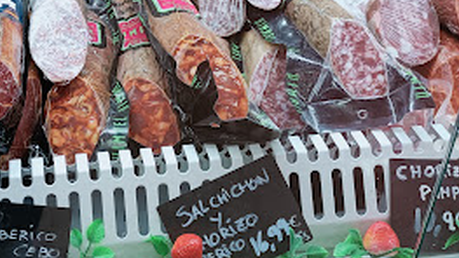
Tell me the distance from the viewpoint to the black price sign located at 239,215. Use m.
0.962 metres
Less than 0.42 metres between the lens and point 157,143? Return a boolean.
False
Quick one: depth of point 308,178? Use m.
0.993 metres
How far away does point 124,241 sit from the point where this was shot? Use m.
0.973 metres
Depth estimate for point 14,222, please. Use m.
0.946 metres
